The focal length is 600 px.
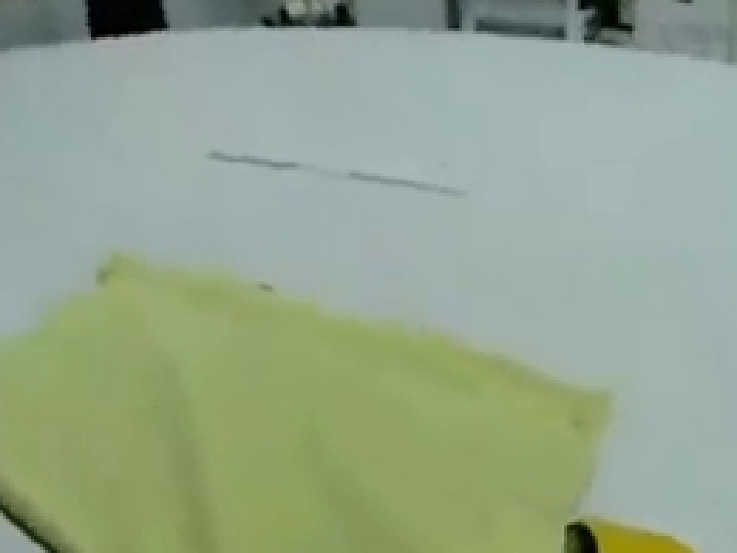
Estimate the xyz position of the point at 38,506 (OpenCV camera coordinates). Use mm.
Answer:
(-158, 120, 253)

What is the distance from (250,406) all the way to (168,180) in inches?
13.33

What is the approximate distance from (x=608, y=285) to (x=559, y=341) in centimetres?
7.3

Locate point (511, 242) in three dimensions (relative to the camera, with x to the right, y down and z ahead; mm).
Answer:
(109, -24, 446)

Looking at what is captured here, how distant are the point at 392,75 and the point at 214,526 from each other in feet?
2.305

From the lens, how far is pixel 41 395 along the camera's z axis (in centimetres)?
32.0

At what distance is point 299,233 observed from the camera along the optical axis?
47.2 cm

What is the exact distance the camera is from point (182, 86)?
2.870 feet

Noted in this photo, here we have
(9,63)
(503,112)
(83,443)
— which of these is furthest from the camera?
(9,63)

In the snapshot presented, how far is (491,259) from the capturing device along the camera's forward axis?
1.408 feet

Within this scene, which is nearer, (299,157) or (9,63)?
(299,157)

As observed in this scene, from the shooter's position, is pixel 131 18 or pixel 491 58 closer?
pixel 491 58

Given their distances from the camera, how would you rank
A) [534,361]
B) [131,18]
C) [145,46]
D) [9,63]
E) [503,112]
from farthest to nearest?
[131,18] > [9,63] > [145,46] > [503,112] > [534,361]

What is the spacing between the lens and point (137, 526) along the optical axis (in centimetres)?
25.1

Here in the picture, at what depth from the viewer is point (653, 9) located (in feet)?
6.263

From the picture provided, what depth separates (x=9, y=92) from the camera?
1.028 meters

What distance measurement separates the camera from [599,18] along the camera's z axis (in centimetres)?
208.3

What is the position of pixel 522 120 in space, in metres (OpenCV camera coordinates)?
(0.179, -0.168, 0.647)

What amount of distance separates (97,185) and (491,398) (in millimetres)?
466

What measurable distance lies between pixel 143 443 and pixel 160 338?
87 millimetres

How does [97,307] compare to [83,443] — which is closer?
[83,443]

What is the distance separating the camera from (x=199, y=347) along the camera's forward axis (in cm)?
35.7

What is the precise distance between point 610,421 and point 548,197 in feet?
0.814
